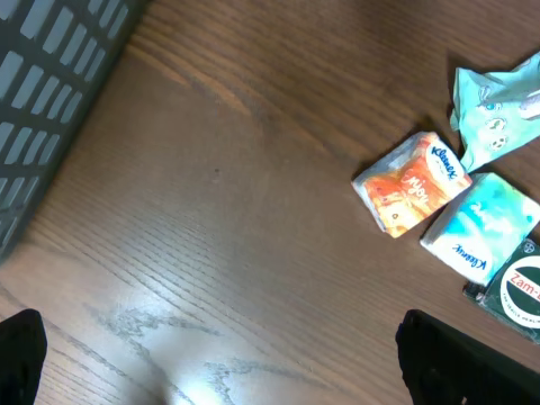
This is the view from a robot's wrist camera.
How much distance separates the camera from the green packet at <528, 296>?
27.7 centimeters
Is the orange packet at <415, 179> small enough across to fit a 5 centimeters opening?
no
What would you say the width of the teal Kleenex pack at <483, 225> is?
7.4 centimeters
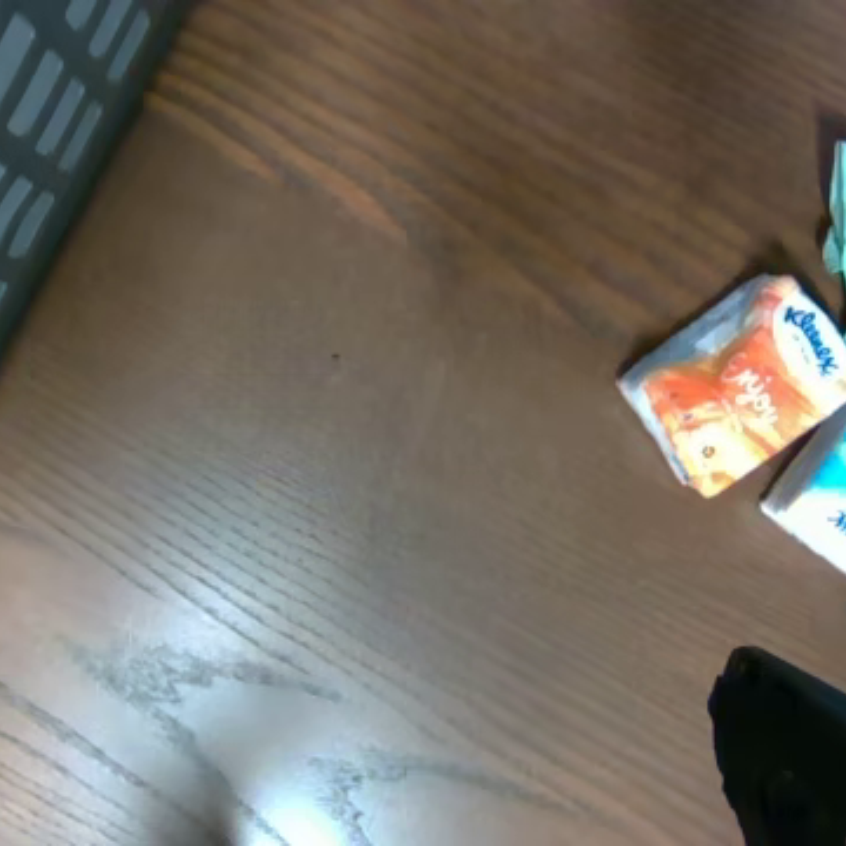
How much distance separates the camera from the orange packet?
27.2 centimeters
